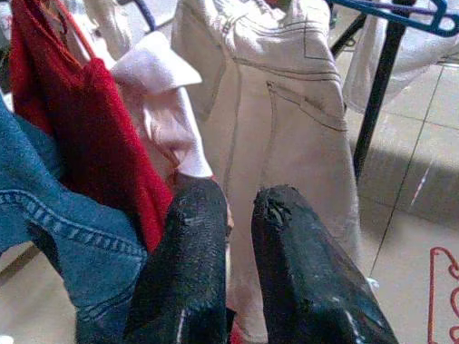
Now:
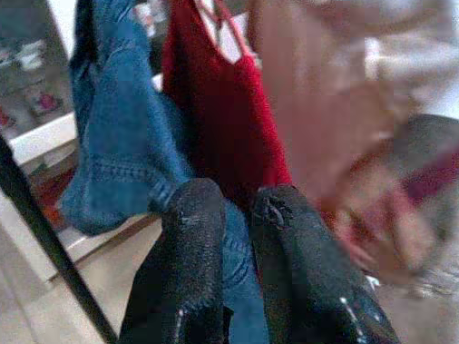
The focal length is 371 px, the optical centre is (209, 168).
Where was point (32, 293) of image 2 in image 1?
out of view
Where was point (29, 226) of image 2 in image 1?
out of view
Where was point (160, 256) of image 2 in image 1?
on the gripper
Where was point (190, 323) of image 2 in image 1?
on the gripper
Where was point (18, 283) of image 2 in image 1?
out of view
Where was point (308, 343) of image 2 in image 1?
on the gripper
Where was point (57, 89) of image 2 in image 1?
out of view
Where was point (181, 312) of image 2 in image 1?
on the gripper
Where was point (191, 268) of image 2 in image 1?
on the gripper
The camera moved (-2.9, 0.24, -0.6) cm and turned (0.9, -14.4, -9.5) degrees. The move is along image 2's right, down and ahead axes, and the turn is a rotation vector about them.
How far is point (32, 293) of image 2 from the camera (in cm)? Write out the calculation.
Same point in image 1: out of view, so can't triangulate
Estimated depth ≈ 104.8 cm
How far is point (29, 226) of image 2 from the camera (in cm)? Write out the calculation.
Same point in image 1: out of view, so can't triangulate
Estimated depth ≈ 40.1 cm
